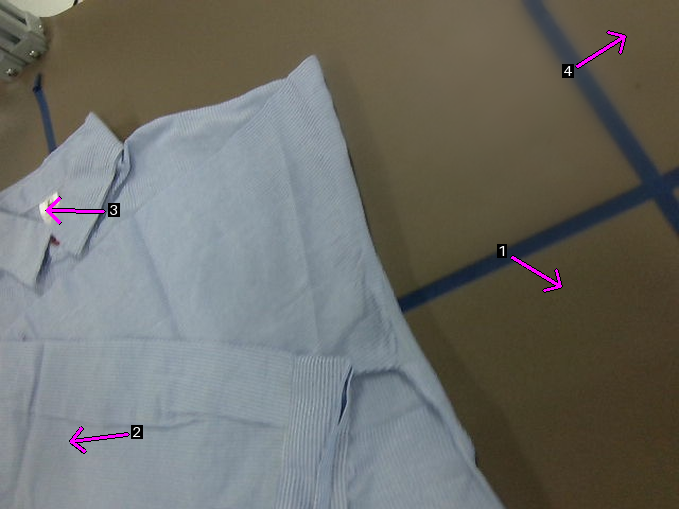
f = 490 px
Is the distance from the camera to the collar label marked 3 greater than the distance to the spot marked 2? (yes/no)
Yes

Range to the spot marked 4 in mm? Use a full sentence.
The camera's distance to the spot marked 4 comes out to 283 millimetres.

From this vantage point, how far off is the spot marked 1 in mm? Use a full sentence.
The spot marked 1 lies at roughly 273 millimetres from the camera.

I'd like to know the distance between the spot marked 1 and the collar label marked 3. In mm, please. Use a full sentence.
The actual distance between the spot marked 1 and the collar label marked 3 is close to 426 millimetres.

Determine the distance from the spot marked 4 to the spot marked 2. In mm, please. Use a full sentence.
In the real scene, the spot marked 4 and the spot marked 2 are separated by 471 millimetres, point to point.

